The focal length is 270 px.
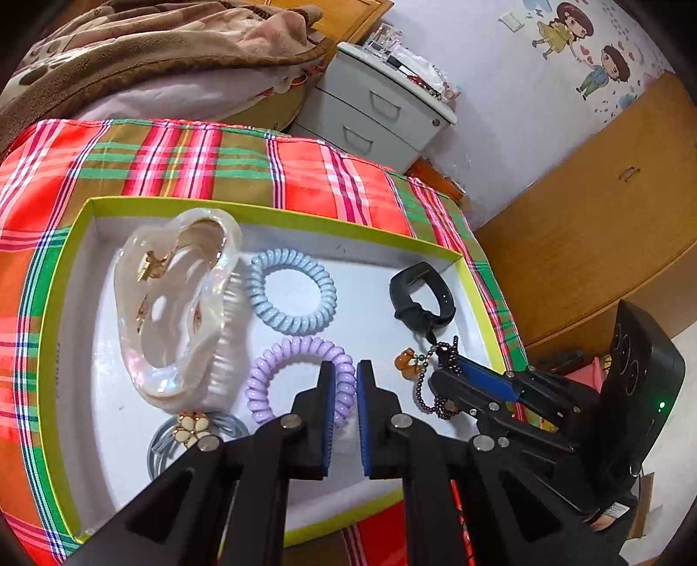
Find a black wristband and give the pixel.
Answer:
(420, 296)

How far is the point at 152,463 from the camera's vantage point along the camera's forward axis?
76 millimetres

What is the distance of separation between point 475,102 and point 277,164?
119.0 centimetres

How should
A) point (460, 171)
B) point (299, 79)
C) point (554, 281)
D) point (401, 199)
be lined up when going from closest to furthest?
point (401, 199) < point (299, 79) < point (554, 281) < point (460, 171)

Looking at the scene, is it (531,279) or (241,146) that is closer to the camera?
(241,146)

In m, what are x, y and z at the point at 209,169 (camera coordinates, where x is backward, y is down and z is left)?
(-0.156, -0.092, 0.096)

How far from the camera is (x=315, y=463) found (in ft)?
0.206

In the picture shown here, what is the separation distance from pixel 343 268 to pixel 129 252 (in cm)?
13.5

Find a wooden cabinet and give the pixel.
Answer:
(587, 217)

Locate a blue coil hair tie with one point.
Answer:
(292, 289)

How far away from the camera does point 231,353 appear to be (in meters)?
0.120

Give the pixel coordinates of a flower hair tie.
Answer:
(194,428)

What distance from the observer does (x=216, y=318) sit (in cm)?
8.9

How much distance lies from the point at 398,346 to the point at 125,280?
163 mm

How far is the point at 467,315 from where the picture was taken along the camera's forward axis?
22.1 centimetres

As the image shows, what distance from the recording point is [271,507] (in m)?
0.044

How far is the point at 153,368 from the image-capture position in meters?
0.069

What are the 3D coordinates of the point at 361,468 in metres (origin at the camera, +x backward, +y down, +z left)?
(-0.126, 0.093, -0.009)

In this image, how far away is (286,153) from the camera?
20.9 cm

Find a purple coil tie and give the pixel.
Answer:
[301,379]

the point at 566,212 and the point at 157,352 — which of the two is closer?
the point at 157,352

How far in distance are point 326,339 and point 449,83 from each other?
1101 mm

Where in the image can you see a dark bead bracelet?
[420, 390]
